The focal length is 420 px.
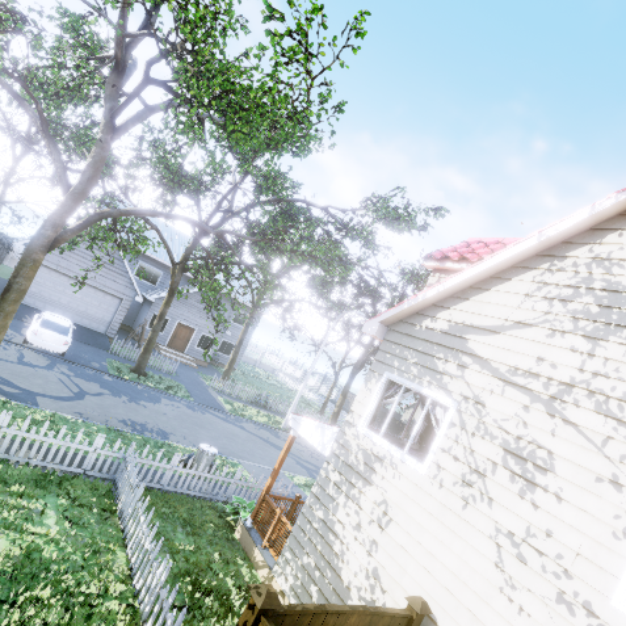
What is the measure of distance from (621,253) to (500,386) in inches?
102

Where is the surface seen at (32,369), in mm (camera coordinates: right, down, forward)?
(-10859, 2252, 16310)

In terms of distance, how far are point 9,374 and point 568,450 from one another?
1690 centimetres

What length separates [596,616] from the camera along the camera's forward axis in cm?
457

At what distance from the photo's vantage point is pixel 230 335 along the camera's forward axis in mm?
34743

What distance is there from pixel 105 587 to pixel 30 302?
21570 mm

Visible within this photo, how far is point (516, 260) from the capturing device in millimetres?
7479

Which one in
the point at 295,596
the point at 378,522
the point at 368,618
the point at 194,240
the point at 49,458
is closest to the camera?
the point at 368,618

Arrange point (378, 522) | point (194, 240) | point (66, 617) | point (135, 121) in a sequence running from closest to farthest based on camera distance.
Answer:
point (66, 617) → point (378, 522) → point (135, 121) → point (194, 240)

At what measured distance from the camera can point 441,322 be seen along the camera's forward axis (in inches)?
327

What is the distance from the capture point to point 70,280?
2457 cm

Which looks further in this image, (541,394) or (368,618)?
(541,394)

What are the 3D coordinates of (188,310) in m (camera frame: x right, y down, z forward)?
(-9.69, -0.07, 33.03)

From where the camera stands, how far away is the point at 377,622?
18.0 feet

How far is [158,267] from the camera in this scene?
34299 mm

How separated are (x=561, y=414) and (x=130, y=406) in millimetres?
16214

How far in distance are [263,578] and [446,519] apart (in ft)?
16.4

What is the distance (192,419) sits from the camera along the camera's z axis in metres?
19.5

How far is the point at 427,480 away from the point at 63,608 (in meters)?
5.98

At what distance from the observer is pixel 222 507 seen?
39.2 feet

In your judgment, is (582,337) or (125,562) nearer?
(582,337)

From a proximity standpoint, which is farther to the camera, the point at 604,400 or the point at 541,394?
the point at 541,394

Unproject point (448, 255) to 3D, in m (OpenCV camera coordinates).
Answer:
(2.96, -1.22, 9.23)
